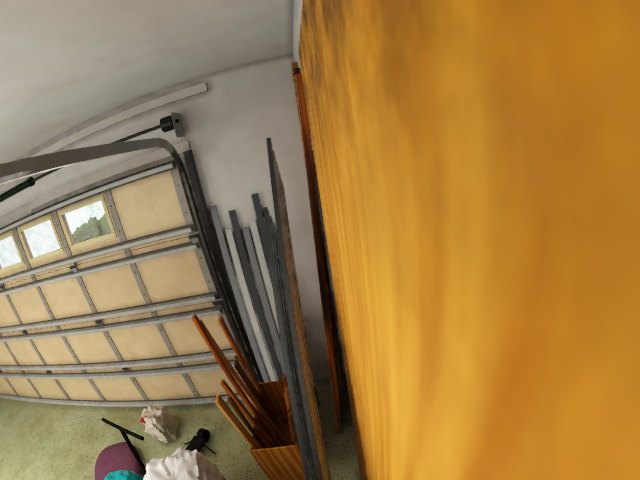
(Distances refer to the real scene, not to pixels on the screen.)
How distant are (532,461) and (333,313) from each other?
222.1 centimetres

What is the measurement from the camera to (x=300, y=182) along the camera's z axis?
2152mm

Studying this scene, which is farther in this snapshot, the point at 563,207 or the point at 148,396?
the point at 148,396

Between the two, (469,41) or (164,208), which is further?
(164,208)

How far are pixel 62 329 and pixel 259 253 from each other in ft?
7.22

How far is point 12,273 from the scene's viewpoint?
2080 mm

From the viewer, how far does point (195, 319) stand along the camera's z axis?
161.0cm

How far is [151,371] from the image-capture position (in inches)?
97.83

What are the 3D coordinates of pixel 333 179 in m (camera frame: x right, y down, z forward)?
(0.026, -0.115, 0.601)

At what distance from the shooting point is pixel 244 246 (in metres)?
2.23

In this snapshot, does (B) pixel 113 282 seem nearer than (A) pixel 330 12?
No

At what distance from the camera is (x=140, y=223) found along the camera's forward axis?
6.794ft

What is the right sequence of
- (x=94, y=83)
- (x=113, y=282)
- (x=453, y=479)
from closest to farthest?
1. (x=453, y=479)
2. (x=94, y=83)
3. (x=113, y=282)

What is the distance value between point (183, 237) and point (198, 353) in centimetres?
102.8

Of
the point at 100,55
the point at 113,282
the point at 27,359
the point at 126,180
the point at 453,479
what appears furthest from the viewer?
the point at 27,359

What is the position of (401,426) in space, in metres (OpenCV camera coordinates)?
(0.086, 0.198, 0.293)

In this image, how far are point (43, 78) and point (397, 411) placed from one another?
1.55 m

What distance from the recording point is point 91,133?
184.2 cm

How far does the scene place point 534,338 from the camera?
7.9cm

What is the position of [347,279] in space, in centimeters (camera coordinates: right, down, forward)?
(5.6, 8.1, 65.3)

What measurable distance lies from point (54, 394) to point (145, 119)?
343.4 centimetres

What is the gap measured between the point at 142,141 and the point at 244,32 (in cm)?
72.7

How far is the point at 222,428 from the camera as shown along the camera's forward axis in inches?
93.11
